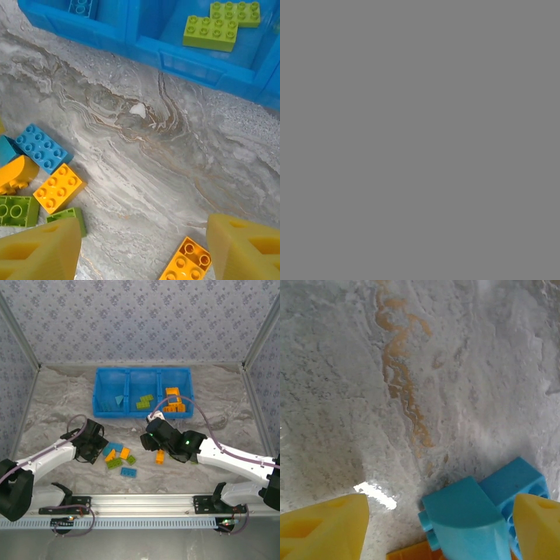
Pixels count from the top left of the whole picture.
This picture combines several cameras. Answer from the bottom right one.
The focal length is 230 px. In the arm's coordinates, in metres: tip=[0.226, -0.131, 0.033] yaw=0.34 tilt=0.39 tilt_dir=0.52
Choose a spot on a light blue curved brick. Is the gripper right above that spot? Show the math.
Light blue curved brick: pixel (464, 522)
Where the gripper would land: (424, 477)
Error right in the image ≈ 0.010 m
Error up in the image ≈ -0.010 m
Image right, in the arm's axes = (cos(yaw), sin(yaw)) = (cos(0.34), sin(0.34)) = (0.943, 0.333)
Image up, in the arm's axes = (-sin(yaw), cos(yaw)) = (-0.333, 0.943)
Move = error right * image right + error up * image up = 0.010 * (0.943, 0.333) + (-0.010) * (-0.333, 0.943) = (0.013, -0.006) m
Goal = tip + move = (0.226, -0.131) + (0.013, -0.006) = (0.239, -0.137) m
Length of the move = sqrt(0.013^2 + (-0.006)^2) = 0.014 m
Lined up (within 0.02 m)? 0.014 < 0.02, so yes
